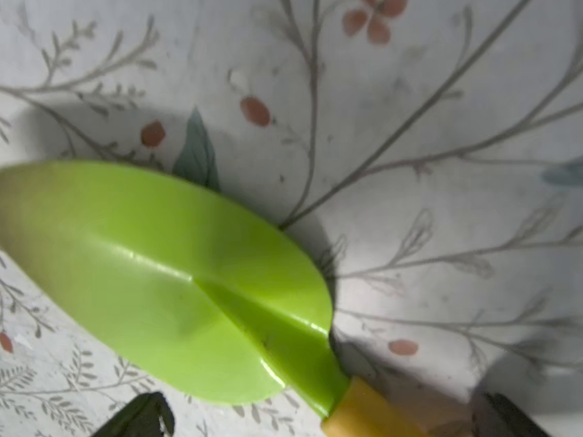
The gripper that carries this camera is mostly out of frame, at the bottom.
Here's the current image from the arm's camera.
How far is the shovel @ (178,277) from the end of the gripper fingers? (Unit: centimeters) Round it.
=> 5 centimeters
